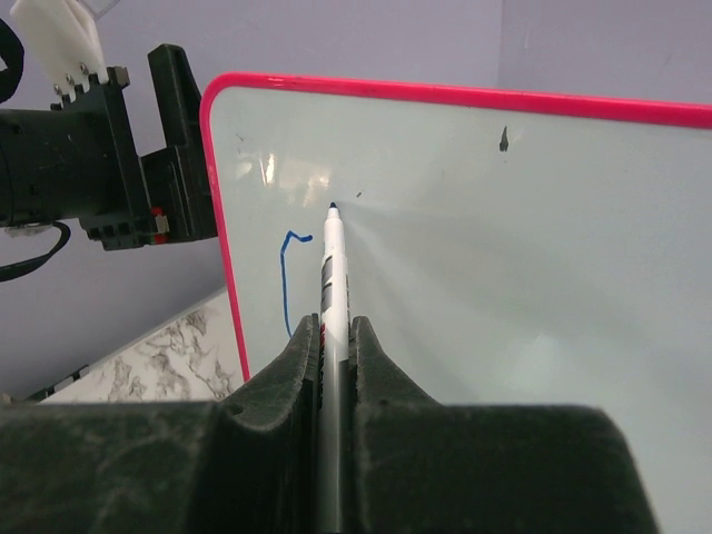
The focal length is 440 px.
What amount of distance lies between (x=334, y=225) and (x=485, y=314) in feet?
0.239

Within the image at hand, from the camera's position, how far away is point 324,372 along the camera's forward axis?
117 mm

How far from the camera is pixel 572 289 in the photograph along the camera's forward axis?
0.516 feet

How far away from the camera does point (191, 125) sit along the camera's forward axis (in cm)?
22.9

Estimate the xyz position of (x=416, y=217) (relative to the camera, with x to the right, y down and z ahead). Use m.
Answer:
(0.023, -0.021, 0.177)

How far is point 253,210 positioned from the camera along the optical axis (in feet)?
0.713

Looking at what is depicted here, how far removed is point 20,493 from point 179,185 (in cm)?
21.5

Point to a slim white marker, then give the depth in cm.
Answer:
(332, 267), 15.9 cm

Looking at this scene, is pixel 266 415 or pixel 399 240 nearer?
pixel 266 415

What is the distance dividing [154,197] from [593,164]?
0.212 metres

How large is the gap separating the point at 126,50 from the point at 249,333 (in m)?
0.278

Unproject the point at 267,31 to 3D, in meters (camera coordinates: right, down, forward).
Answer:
(-0.089, -0.231, 0.418)

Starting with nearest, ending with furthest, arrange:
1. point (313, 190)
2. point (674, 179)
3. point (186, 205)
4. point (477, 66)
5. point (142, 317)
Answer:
point (674, 179) < point (313, 190) < point (186, 205) < point (142, 317) < point (477, 66)

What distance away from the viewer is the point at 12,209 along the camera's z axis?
20.1cm

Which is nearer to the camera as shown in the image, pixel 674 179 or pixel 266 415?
pixel 266 415

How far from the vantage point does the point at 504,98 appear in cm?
13.7

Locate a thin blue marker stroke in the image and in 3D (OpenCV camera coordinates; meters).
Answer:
(284, 277), at (-0.039, 0.004, 0.227)

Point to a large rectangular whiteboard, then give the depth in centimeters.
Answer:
(501, 277), 17.0 centimeters

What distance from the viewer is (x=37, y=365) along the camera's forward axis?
48.7 centimetres

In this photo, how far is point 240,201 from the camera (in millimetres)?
219
